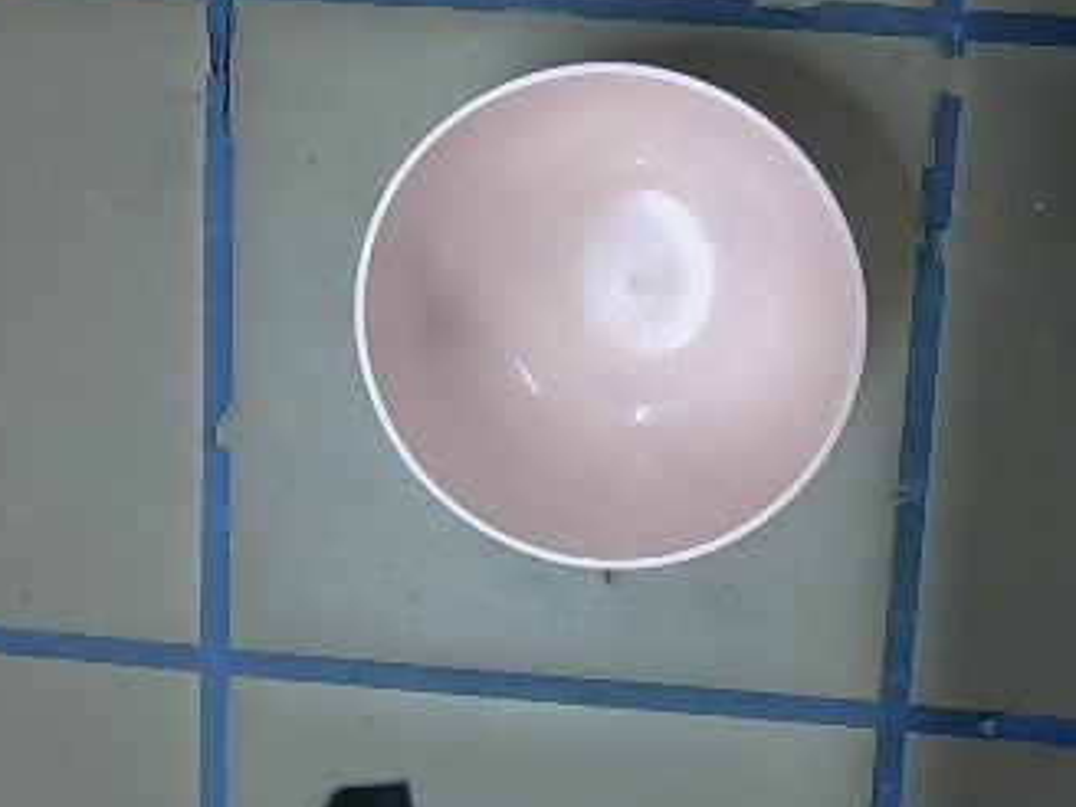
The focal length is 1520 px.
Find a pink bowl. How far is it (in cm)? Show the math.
Position in the image: (615, 287)
Edges: (355, 314), (864, 314)
Span in the image = 864 - 355 = 509 px
Actual span ~ 15.3 cm
Distance from the camera = focal length * actual span / span in the image = 1520 * 15.3 / 509 = 45.7 cm
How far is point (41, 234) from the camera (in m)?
0.52
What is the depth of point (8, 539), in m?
0.54
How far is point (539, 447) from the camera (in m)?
0.50
